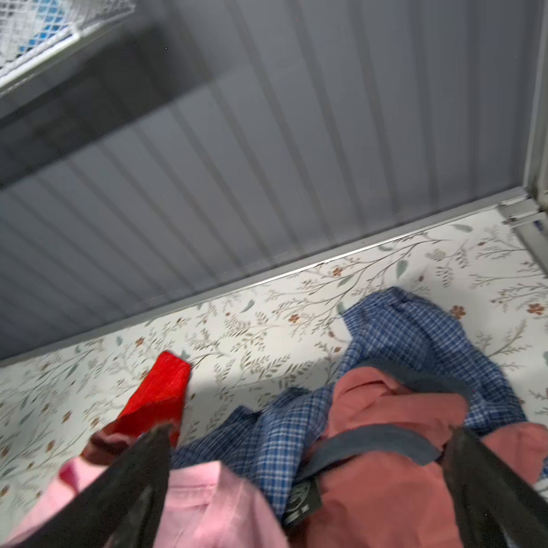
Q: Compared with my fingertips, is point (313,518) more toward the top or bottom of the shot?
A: Bottom.
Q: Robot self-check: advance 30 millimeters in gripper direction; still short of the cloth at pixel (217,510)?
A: Yes.
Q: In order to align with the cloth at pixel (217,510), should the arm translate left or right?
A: Left.
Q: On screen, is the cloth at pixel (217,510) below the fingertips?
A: Yes.
